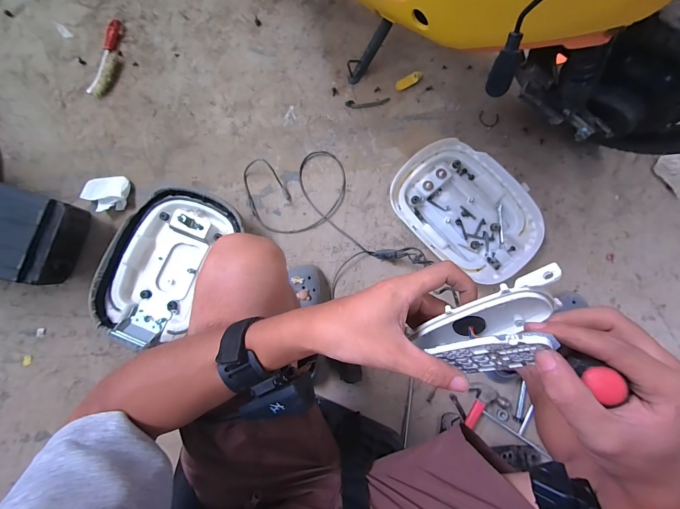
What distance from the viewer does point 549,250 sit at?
72.2 centimetres

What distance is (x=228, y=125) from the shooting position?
0.779 metres

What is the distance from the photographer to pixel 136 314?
63.7 cm

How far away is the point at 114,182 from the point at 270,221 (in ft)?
1.310

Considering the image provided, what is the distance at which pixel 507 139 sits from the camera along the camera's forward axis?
766mm

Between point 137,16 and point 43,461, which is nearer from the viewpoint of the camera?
point 43,461

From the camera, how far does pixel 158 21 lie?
828mm

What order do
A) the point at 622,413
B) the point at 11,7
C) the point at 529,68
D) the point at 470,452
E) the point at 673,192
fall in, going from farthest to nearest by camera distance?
the point at 11,7 > the point at 673,192 > the point at 529,68 > the point at 470,452 > the point at 622,413

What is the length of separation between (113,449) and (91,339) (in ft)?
1.986

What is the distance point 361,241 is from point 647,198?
0.718 meters

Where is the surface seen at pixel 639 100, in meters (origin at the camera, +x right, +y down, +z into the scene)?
(0.531, -0.273, 0.524)

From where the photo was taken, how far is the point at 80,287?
2.374 ft

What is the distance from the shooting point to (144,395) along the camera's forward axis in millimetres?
255

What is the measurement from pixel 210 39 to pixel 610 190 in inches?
44.32

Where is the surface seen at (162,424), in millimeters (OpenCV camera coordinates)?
(-158, 151, 263)

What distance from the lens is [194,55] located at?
2.676 feet

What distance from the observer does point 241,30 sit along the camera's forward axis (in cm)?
82.8

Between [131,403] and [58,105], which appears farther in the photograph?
[58,105]

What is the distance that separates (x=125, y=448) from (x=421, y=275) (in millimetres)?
277

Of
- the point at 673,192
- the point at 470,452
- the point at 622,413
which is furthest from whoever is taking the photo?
the point at 673,192

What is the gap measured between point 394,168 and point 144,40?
0.775m

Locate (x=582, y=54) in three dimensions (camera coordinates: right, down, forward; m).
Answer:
(0.377, -0.311, 0.461)

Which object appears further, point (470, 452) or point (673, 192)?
point (673, 192)
